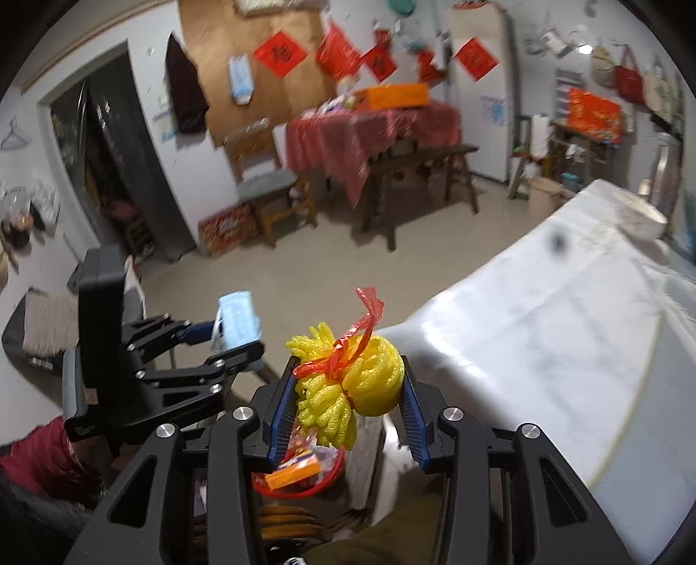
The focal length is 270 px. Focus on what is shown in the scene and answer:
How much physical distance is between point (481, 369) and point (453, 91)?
2760mm

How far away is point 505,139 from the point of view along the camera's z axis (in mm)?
1673

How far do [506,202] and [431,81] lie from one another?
1444mm

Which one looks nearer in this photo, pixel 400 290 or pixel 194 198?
pixel 400 290

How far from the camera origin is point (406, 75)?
185.9 cm

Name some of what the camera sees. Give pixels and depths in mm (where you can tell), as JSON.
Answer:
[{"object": "basket", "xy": [322, 483], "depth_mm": 337}, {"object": "yellow foam net", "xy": [370, 383]}, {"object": "box", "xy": [292, 472], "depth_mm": 378}, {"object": "mask", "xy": [237, 322], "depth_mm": 218}, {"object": "red plastic strip", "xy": [361, 326]}]

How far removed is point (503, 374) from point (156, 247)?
296.5 centimetres

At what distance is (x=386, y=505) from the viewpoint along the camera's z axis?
0.585 metres

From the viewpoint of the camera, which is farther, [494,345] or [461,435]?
[494,345]

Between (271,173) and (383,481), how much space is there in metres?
1.762

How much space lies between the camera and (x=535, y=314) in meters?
0.186

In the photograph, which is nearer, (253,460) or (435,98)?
(253,460)

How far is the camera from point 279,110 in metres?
1.528

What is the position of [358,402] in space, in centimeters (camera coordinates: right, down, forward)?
(0.2, 3.9, 9.4)

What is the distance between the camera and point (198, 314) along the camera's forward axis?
4.335 feet

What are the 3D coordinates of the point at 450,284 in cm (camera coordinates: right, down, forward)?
(46.4, -5.4, 120.1)

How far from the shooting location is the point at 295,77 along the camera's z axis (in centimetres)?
143.1

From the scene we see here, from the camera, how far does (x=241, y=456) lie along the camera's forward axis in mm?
57
